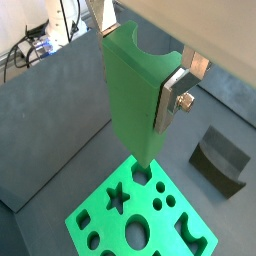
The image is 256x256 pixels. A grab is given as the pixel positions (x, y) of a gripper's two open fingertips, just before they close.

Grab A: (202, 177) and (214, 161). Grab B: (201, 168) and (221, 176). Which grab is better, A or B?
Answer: A

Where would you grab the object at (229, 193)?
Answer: [[200, 173], [208, 152]]

